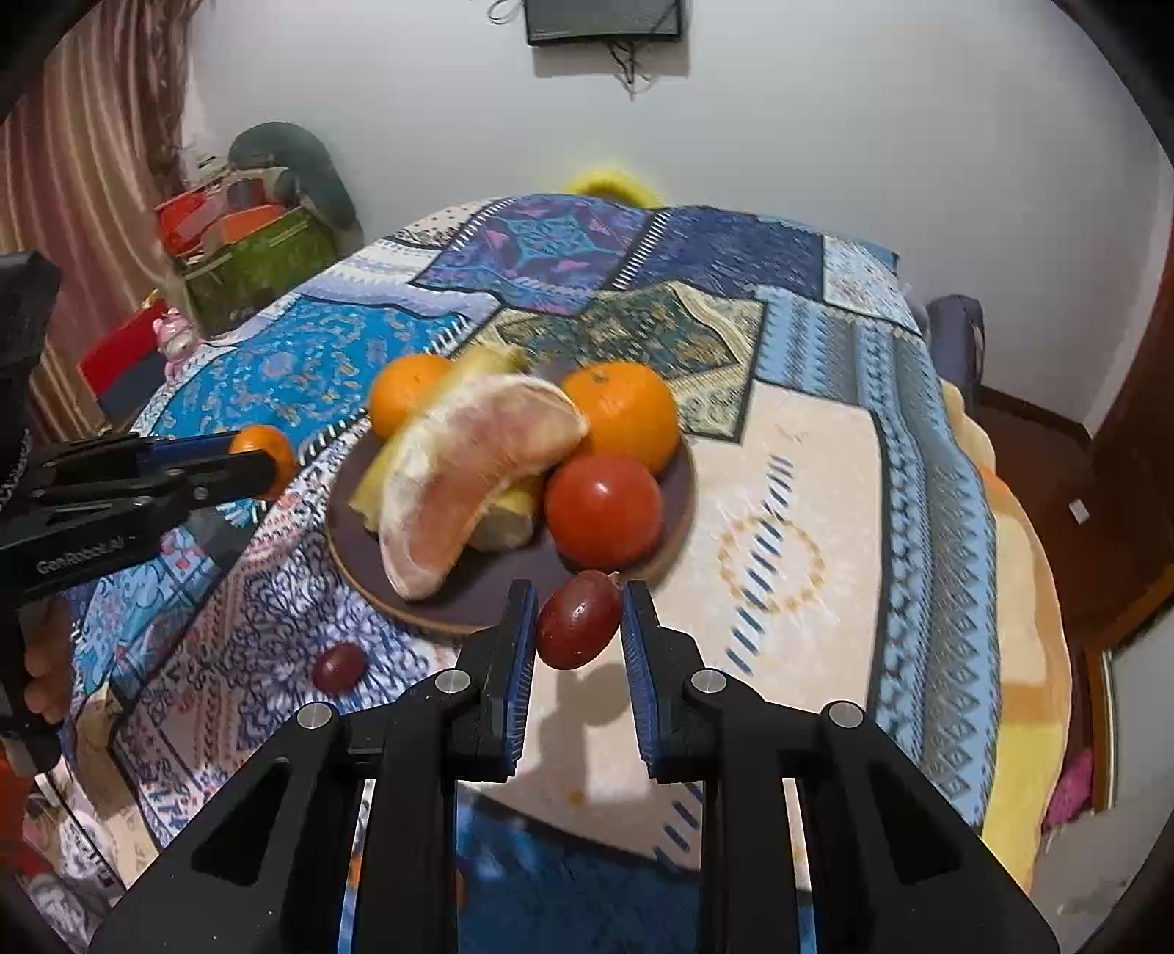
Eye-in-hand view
Q: Planning a pinch grasp on the dark red grape: how wide is it? [millimetres]
A: 19 mm.
Q: How far is it from the grey cushion near column 294, row 169 over to the red tomato near column 602, row 507? [millimetres]
A: 1617 mm.
Q: Measure how far the peeled pomelo wedge near column 470, row 470 and the dark round plate near column 678, row 517 are from each other. [millimetres]
A: 93 mm.
